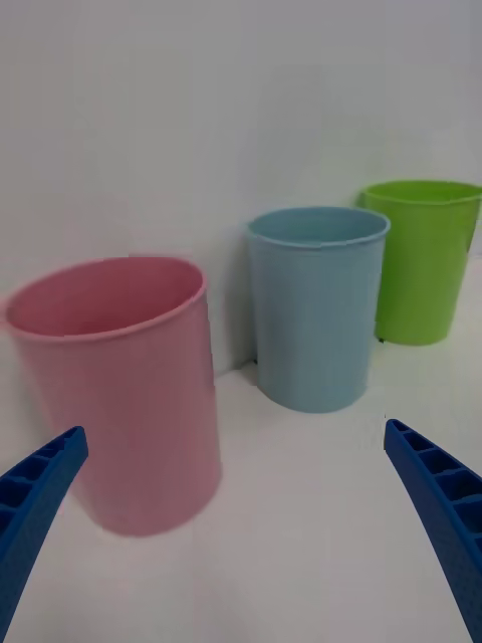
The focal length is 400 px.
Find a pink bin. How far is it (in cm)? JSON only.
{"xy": [126, 402], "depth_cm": 29.0}
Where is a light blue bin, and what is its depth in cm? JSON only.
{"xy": [316, 312], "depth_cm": 42.9}
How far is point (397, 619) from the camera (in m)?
0.29
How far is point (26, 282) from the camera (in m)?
0.39
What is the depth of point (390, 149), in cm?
61.6
